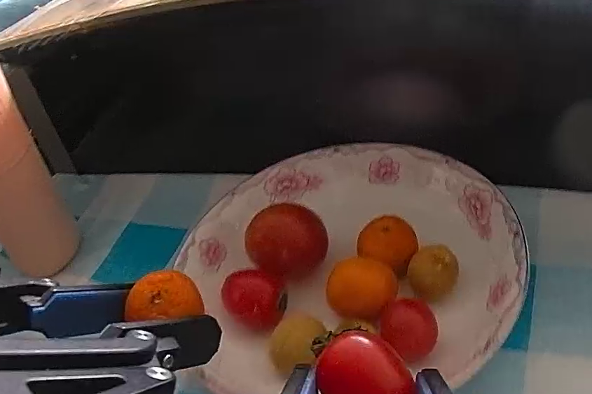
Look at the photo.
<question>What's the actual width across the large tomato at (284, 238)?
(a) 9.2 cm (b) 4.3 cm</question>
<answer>(b) 4.3 cm</answer>
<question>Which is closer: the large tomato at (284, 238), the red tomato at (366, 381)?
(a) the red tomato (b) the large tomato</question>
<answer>(a) the red tomato</answer>
